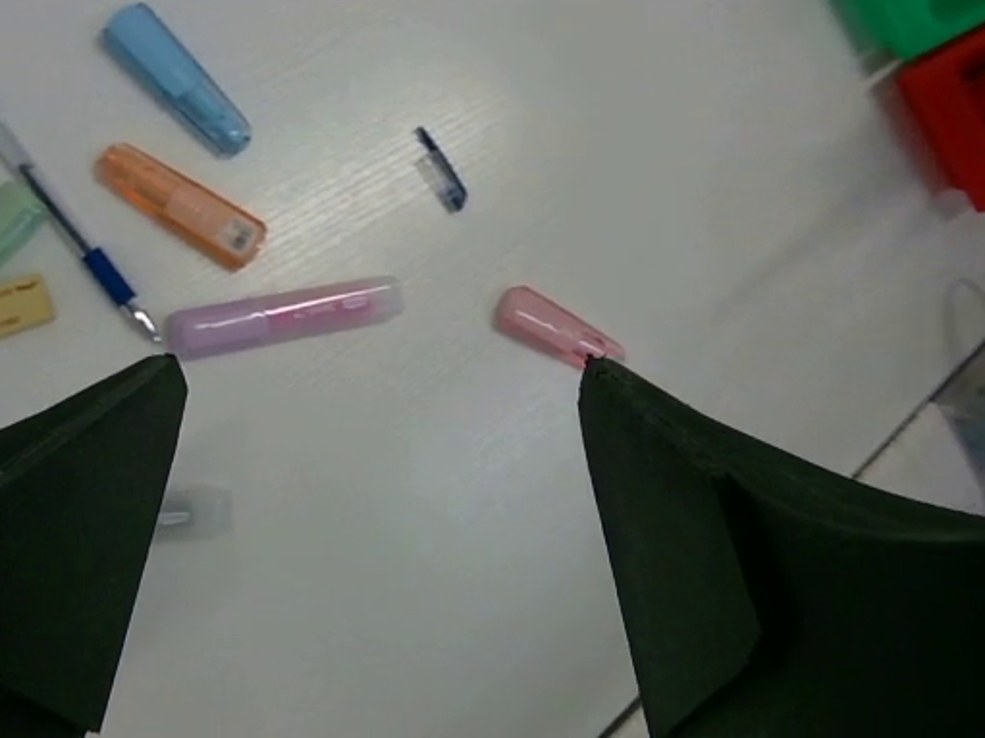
As seen from the wrist camera, should the yellow eraser at (4,309) be pushed left or right so that it lines up with the gripper? Right
Please say whether the yellow eraser at (4,309) appears left or right of the orange marker at (205,220) in the photo. Left
would sliding the lilac marker at (305,313) to the right take it further from the gripper? No
